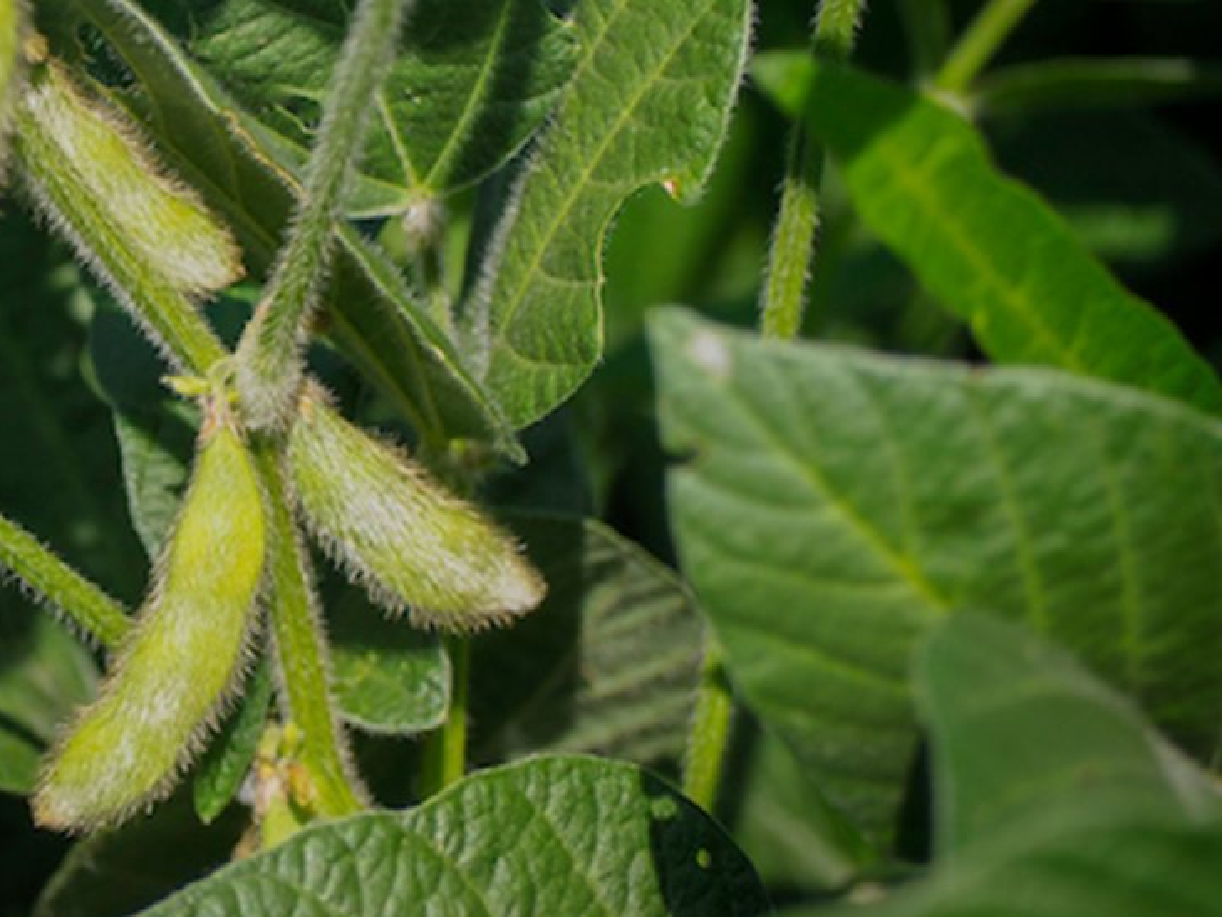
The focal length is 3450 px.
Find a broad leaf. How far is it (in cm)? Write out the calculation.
Location: (498, 854)
Endpoints: (155, 907), (728, 840)
Span in the image = √((728 - 155)² + (907 - 840)²) = 577 px
Actual span ≈ 5.5 cm
Depth = focal length · actual span / span in the image = 3450 · 5.5 / 577 = 32.9 cm
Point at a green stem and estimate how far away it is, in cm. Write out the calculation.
Location: (305, 652)
Endpoints: (260, 443), (334, 817)
Span in the image = √((334 - 260)² + (817 - 443)²) = 381 px
Actual span ≈ 3.8 cm
Depth = focal length · actual span / span in the image = 3450 · 3.8 / 381 = 34.4 cm
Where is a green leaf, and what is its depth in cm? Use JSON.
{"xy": [269, 203], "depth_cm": 34.5}
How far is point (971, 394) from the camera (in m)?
0.28
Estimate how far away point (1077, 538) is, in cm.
28.2
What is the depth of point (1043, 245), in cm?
31.6
